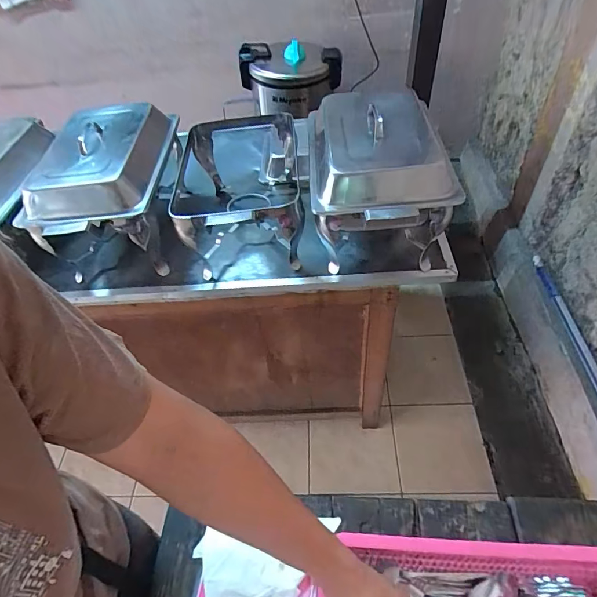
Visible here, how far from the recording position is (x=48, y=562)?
0.314 m

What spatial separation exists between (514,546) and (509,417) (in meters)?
1.103

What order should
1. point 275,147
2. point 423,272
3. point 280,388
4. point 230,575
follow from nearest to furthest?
point 230,575, point 423,272, point 275,147, point 280,388

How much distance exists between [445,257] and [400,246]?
3.95 inches

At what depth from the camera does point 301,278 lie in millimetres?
823

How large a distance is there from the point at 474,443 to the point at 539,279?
0.705 m

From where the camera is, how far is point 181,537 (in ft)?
2.047

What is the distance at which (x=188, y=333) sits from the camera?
3.306 ft

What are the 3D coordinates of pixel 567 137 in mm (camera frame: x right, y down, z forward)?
(895, -537, 1323)

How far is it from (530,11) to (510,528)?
6.240 ft

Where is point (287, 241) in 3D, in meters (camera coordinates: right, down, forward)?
(-0.024, -0.119, 0.829)

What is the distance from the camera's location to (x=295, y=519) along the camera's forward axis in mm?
393

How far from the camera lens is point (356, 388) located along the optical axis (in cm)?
116.7

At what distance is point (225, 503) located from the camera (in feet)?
1.261

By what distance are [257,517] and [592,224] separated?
142.7 centimetres

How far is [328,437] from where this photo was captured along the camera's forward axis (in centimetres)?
141.1

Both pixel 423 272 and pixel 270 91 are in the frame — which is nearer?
pixel 423 272

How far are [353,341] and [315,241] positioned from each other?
10.70 inches

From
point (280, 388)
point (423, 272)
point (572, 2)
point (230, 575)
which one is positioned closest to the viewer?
point (230, 575)

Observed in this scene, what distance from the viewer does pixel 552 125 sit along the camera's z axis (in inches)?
56.43

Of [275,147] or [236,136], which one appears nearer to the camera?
[275,147]

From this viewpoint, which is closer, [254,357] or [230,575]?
[230,575]

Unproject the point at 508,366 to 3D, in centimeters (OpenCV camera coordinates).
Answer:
(80.5, 26.1, 152.4)
